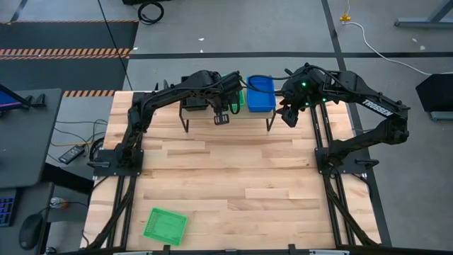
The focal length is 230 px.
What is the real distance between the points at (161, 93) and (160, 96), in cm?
1.0
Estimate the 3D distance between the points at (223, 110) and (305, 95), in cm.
31.2
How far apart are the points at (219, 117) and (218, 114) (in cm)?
1.5
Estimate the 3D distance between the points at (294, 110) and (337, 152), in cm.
31.2
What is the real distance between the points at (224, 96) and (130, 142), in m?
0.38
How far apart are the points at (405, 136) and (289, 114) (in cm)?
34.6
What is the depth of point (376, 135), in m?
0.73
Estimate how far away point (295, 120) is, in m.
0.71
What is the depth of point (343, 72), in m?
0.61
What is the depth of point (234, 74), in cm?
73.1
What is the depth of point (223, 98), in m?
0.81
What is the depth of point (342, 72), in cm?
60.9
